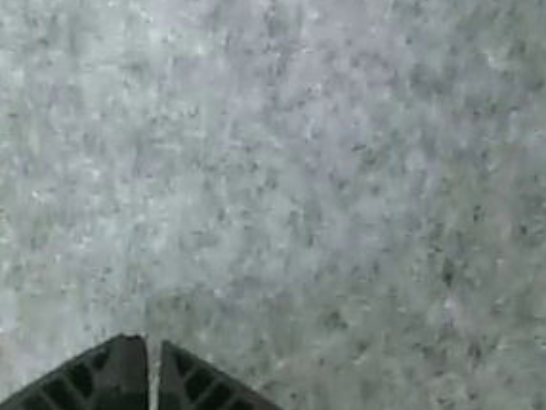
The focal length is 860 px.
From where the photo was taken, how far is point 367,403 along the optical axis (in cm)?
14.1

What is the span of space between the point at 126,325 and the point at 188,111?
3.6 cm

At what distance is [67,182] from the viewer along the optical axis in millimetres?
137

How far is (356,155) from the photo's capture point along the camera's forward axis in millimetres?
145

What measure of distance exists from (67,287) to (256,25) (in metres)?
0.053

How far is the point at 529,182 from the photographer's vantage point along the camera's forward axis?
0.148 meters

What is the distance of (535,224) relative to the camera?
0.148 meters

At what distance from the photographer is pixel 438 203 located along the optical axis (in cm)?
14.6

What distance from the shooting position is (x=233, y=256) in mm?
140

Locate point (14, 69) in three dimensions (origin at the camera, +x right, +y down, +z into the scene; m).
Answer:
(-0.042, -0.022, 0.138)

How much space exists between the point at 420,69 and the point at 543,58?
2.1 cm

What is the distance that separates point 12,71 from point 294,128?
0.047 meters

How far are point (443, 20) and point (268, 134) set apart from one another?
3.6cm

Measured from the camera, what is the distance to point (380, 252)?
0.144 m

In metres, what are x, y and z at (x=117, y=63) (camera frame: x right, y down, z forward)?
(-0.026, -0.023, 0.141)

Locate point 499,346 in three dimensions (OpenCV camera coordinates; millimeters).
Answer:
(37, 23, 145)

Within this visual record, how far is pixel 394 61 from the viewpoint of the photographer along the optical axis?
5.79 inches

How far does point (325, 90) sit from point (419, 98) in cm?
1.6
